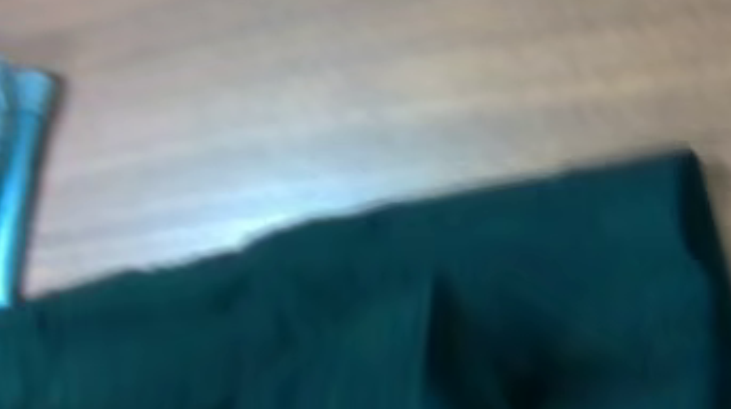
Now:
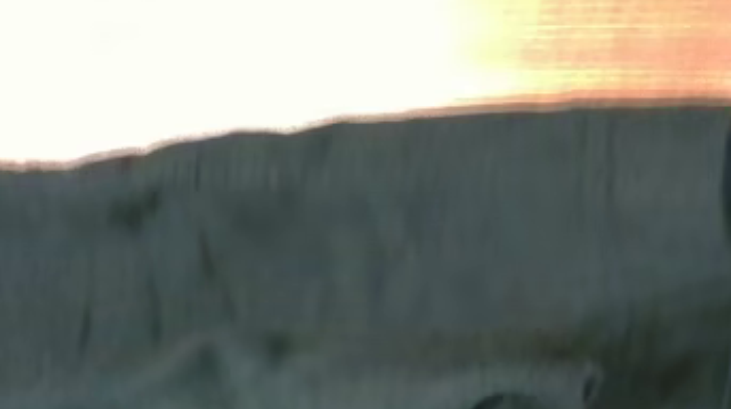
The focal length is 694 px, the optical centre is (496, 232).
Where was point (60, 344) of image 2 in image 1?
out of view
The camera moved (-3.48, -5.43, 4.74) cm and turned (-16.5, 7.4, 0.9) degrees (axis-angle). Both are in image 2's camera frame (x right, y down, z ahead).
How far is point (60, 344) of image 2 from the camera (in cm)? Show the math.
Same point in image 1: out of view, so can't triangulate
Depth by eye ≈ 34.6 cm
